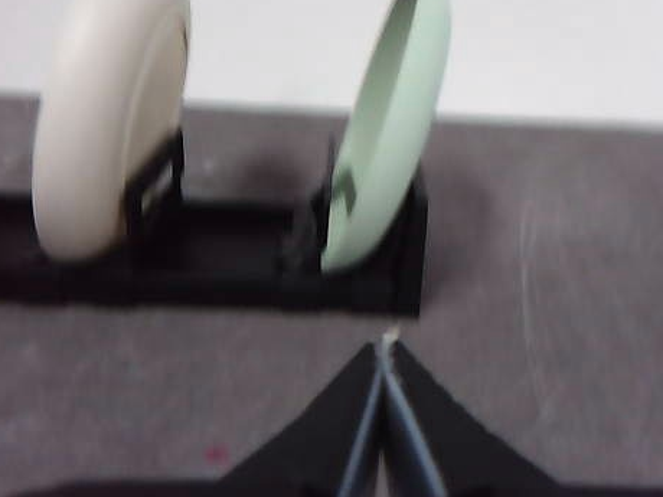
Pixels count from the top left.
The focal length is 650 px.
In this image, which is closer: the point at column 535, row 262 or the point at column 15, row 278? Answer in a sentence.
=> Between the point at column 535, row 262 and the point at column 15, row 278, the one that comes first in depth is the point at column 15, row 278.
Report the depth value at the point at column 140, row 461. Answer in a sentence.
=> As far as I can tell, the point at column 140, row 461 is 30.0 centimetres from the camera.
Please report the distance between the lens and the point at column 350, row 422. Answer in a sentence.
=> The scene depth at the point at column 350, row 422 is 9.5 centimetres.
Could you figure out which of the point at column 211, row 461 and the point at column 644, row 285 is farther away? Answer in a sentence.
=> Between the point at column 211, row 461 and the point at column 644, row 285, the one lying at greater depth is the point at column 644, row 285.
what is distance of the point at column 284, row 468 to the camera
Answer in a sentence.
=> The distance between the camera and the point at column 284, row 468 comes out to 8.3 centimetres.
